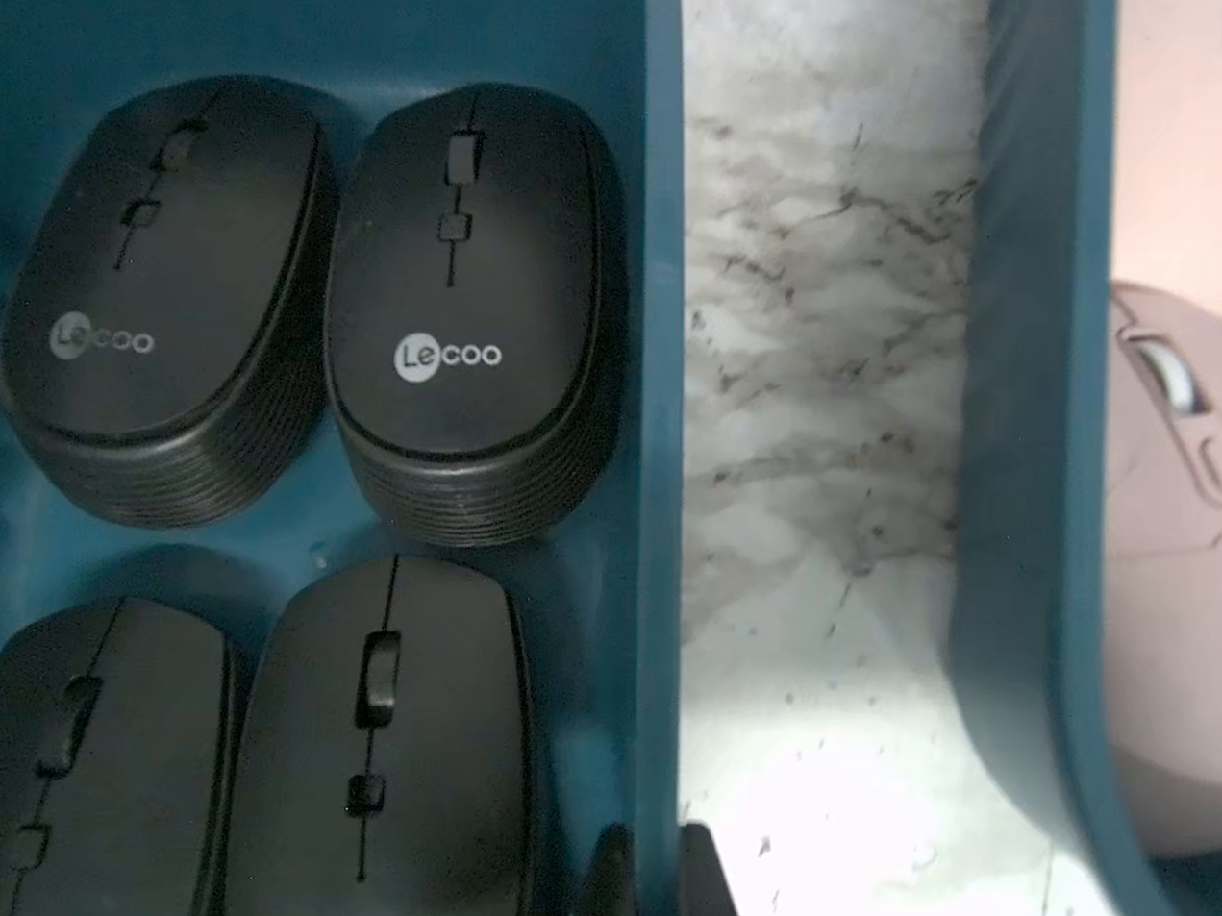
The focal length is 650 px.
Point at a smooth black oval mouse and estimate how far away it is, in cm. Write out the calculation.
Position in the image: (159, 349)
Endpoints: (147, 526), (181, 85)
Span in pixels = √((181 − 147)² + (526 − 85)²) = 442 px
True span ≈ 8.4 cm
Depth = focal length × true span ÷ span in pixels = 650 × 8.4 ÷ 442 = 12.4 cm
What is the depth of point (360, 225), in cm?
12.1
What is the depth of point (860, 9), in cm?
17.6
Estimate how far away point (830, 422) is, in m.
0.158
